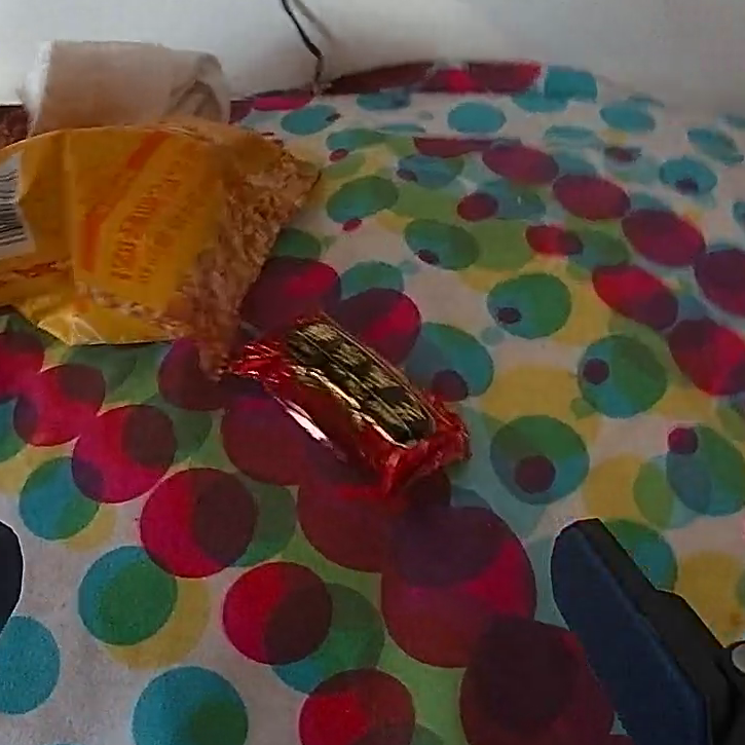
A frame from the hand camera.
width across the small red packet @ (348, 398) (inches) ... 1
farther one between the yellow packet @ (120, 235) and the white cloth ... white cloth
